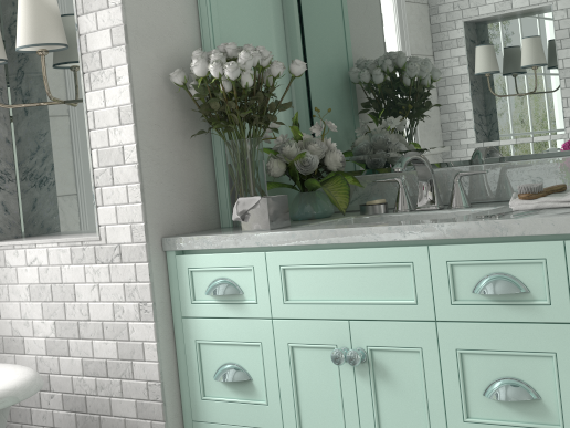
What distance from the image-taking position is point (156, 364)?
11.0ft

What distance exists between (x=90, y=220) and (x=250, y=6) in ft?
3.34

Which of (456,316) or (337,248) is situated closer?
(456,316)

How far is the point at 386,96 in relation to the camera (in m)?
3.60

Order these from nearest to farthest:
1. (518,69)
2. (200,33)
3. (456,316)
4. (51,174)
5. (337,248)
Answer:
(456,316)
(337,248)
(518,69)
(200,33)
(51,174)

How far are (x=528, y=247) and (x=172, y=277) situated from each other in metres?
1.33

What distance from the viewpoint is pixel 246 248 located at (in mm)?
3199

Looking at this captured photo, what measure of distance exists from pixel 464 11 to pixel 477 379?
1.35 meters

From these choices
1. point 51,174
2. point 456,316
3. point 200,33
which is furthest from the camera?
point 51,174

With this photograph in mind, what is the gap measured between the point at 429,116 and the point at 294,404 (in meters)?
1.13

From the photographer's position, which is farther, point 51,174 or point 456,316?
point 51,174

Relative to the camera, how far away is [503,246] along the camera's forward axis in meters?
2.56

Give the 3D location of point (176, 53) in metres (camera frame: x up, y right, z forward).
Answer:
(0.57, -0.39, 3.47)

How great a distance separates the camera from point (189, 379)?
3.37 m

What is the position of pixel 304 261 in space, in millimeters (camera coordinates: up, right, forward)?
(-144, 60, 2998)

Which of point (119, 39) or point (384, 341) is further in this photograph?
point (119, 39)

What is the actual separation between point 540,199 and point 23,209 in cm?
219

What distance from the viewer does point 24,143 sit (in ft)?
13.1

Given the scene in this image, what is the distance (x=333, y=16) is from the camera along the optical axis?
3712 mm

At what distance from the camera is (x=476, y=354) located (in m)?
2.66

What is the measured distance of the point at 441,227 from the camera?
8.76 ft

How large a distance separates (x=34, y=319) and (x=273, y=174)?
1.07 metres

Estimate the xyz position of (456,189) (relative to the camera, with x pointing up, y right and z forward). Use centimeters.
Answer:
(8, 57, 322)
